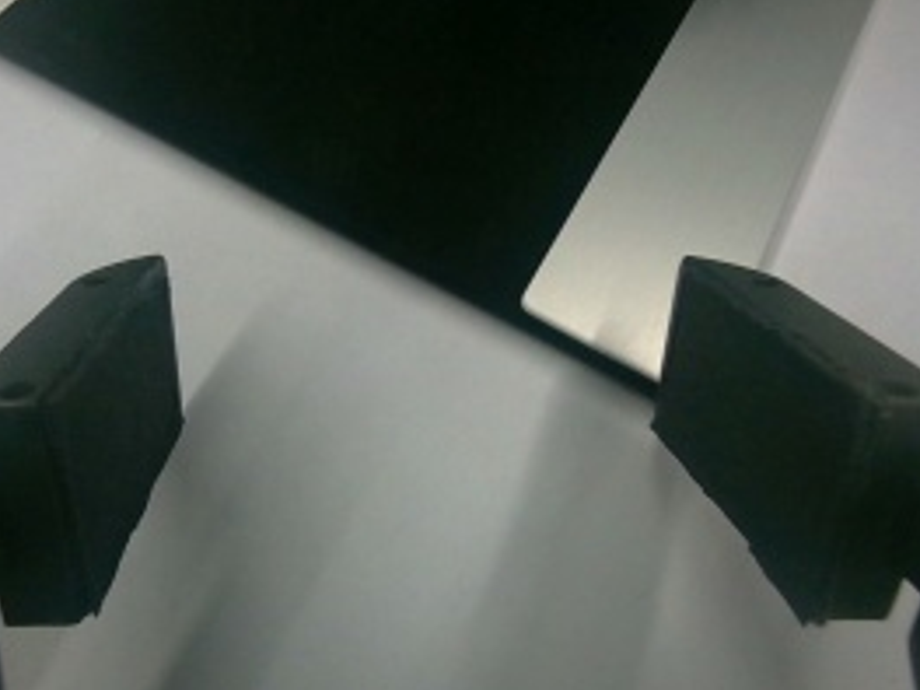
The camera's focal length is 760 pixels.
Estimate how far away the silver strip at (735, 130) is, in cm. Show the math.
Real size ≈ 3.0 cm
Opposite edges: (652, 82), (803, 170)
Size in pixels = √((803 - 652)² + (170 - 82)²) = 175 px
Depth = focal length · real size / size in pixels = 760 · 3.0 / 175 = 13.0 cm
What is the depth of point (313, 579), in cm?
9.8
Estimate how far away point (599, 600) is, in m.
0.10
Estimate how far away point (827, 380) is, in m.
0.07
